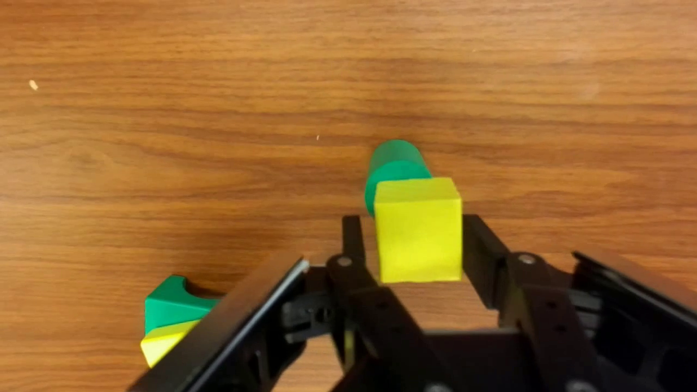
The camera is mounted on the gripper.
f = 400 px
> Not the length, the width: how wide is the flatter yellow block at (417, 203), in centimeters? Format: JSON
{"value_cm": 3.0}
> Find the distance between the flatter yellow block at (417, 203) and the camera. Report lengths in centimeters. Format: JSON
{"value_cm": 14.0}
